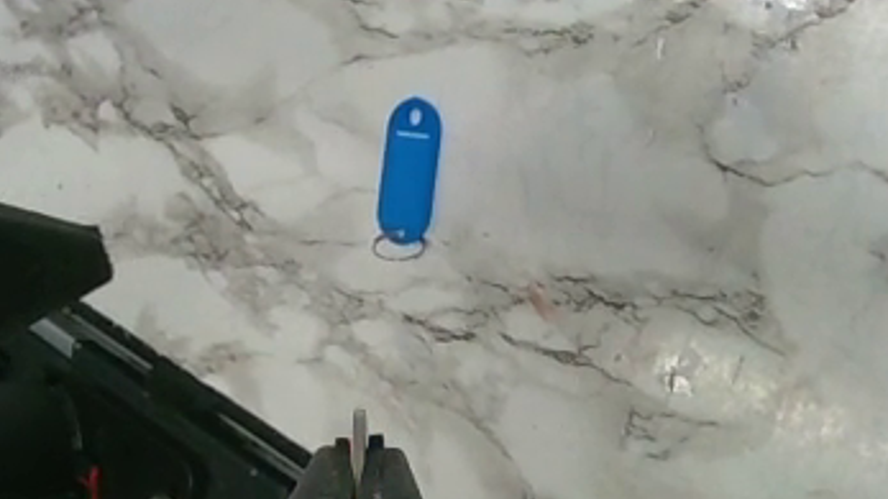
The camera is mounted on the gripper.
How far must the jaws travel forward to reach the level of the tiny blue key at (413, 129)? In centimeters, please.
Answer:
19.3 centimeters.
